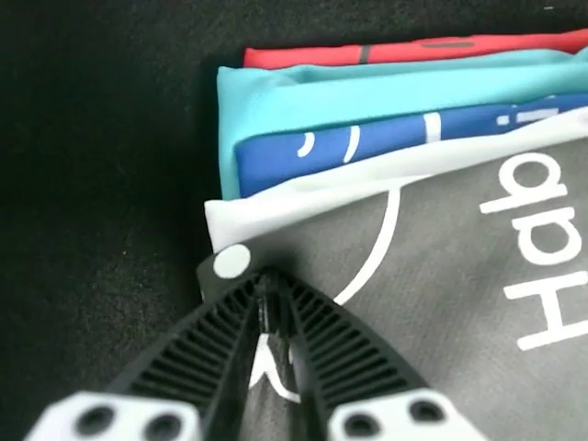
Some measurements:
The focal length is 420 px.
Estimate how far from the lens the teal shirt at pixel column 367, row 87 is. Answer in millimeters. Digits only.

131

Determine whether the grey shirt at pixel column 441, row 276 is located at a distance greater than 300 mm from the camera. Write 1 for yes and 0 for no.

0

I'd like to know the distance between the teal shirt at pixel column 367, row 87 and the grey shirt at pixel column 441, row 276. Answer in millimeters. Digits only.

64

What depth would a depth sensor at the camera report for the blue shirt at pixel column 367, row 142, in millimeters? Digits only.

134

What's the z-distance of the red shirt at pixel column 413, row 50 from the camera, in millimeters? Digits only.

148

